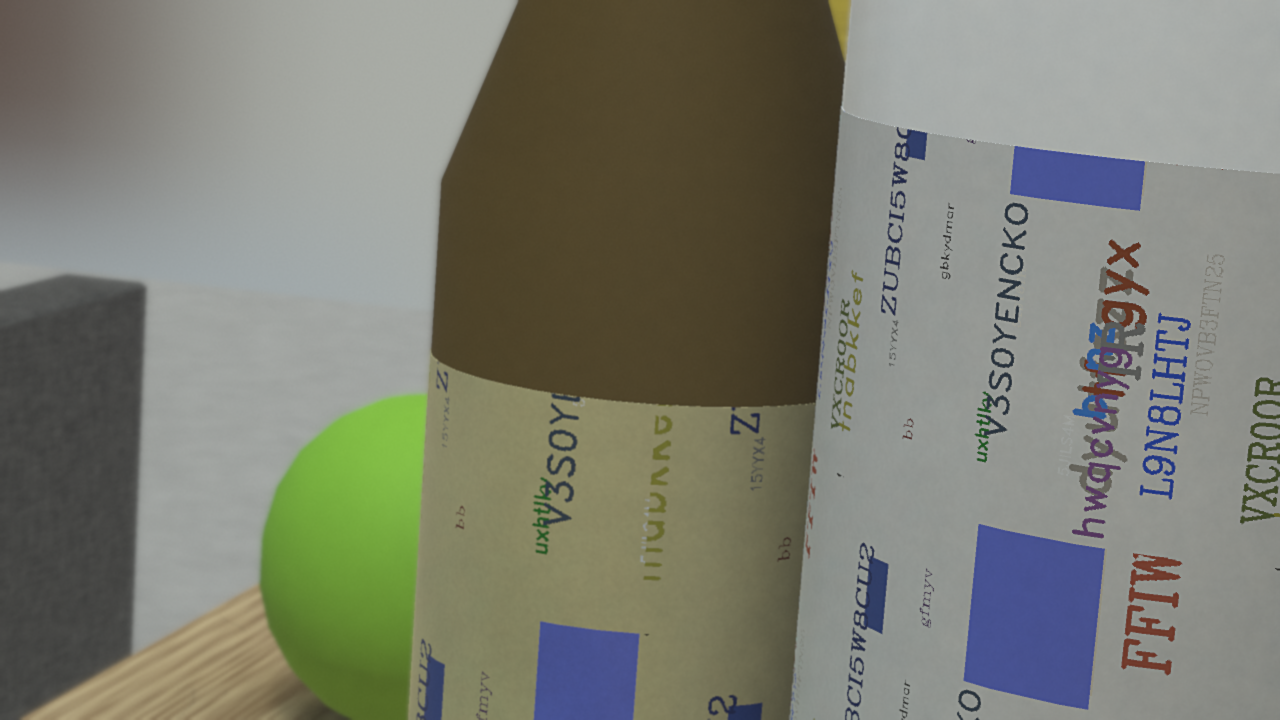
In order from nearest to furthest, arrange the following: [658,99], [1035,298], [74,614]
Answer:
1. [1035,298]
2. [658,99]
3. [74,614]

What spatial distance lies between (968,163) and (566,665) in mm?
97

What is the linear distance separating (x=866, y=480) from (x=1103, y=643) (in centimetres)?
3.4

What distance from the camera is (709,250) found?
33.2 cm

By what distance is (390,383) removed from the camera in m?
4.501

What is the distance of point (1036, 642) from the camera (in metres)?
0.278

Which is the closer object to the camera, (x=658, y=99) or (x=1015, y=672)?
(x=1015, y=672)

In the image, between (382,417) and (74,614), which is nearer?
(382,417)

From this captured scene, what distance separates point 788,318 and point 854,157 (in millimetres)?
44

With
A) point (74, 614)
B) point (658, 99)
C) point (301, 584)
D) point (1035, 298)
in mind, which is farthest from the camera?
point (74, 614)

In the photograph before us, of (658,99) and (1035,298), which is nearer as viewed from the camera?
(1035,298)

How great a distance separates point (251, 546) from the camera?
10.999ft

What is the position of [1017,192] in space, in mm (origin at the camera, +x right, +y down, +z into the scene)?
(39, -17, 274)

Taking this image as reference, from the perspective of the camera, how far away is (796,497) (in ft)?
1.129

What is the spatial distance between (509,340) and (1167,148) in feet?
0.338

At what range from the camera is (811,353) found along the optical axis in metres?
0.341

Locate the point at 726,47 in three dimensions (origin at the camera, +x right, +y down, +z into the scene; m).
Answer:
(0.011, -0.039, 0.336)

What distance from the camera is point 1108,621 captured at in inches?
10.79

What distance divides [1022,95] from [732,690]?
10.3cm

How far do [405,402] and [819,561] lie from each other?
0.260 meters

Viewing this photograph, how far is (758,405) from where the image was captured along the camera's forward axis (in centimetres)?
33.8

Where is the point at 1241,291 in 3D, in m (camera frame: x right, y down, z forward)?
(0.060, -0.007, 0.266)

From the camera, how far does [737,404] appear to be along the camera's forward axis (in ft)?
1.105
